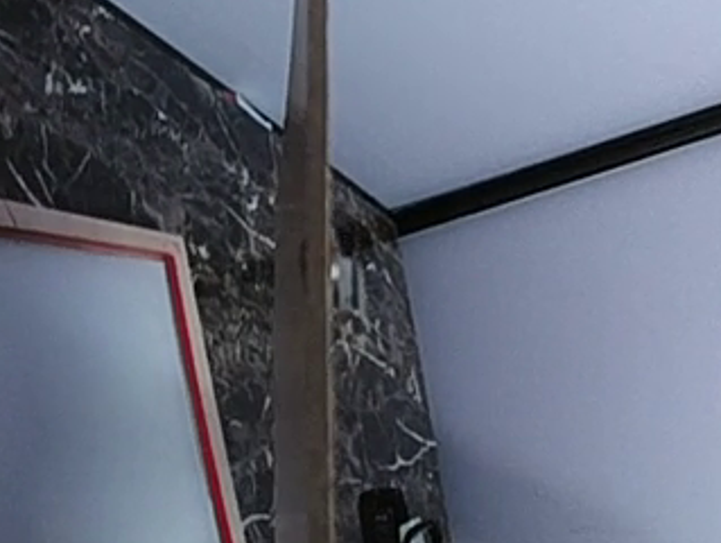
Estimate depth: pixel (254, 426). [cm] Depth: 57.1 cm.
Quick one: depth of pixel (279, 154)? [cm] Around 75.4 cm.
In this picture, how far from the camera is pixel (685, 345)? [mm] Looks like 905 mm.
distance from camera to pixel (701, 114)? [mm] 939 mm.
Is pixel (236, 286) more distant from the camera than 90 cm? no
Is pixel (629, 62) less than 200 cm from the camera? yes
